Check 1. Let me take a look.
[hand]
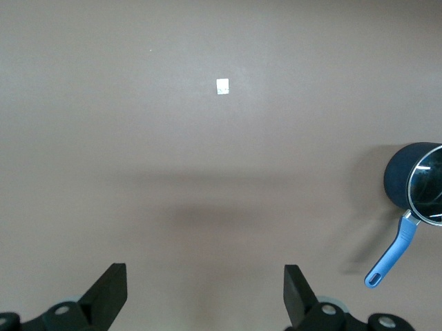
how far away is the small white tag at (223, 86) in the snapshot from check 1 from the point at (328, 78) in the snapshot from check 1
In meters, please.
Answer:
About 0.219 m.
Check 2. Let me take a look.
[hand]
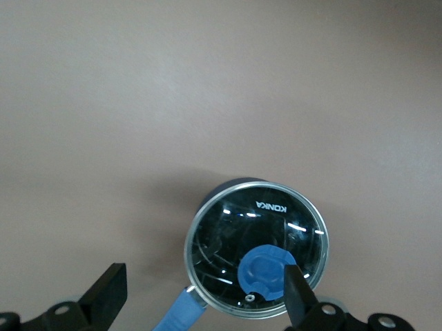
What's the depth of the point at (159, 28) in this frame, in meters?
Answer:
About 0.352 m.
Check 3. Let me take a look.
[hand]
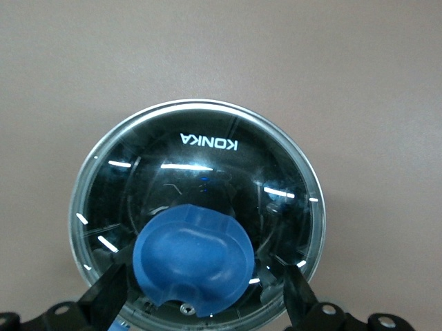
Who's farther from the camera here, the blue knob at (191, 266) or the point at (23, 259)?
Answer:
The point at (23, 259).
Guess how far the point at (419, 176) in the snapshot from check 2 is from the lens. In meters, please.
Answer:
About 0.405 m.
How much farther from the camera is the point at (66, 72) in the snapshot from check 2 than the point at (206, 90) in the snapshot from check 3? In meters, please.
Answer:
0.100 m.
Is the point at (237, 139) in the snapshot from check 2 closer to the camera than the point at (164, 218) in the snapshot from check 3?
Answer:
No.
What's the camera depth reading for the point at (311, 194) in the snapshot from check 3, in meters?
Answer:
About 0.176 m.
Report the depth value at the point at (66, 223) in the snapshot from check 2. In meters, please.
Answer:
About 0.379 m.
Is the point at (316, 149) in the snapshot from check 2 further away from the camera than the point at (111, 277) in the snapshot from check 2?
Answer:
Yes.
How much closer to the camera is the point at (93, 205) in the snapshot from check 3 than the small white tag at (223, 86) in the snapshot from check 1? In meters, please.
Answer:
0.376 m.
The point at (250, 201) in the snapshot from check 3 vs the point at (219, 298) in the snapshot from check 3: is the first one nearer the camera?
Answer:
No.
